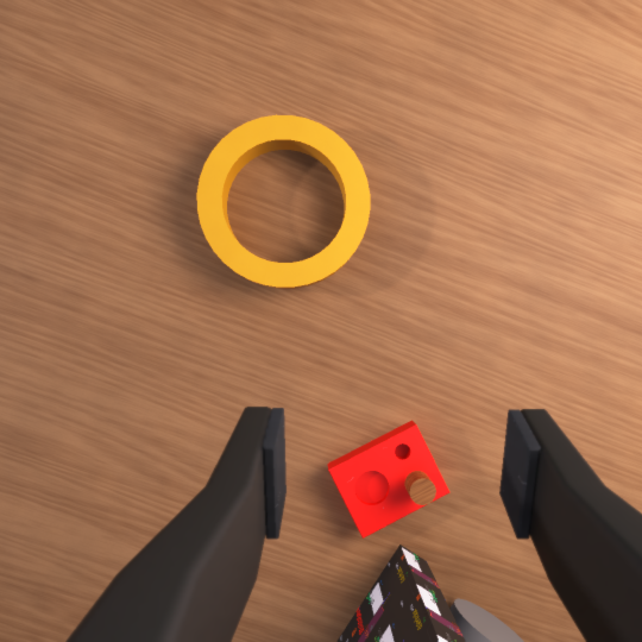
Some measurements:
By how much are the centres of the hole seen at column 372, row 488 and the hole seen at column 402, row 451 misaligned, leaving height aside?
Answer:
Approx. 1.2 inches
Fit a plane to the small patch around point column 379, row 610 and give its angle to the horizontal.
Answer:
Approx. 90°
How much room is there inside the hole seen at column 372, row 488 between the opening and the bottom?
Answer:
Approx. 0.2 inches
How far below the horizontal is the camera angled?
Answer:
Approx. 89°
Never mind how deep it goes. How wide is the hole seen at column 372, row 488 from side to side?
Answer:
Approx. 0.9 inches
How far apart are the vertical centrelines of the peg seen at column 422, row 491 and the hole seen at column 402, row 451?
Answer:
Approx. 0.9 inches
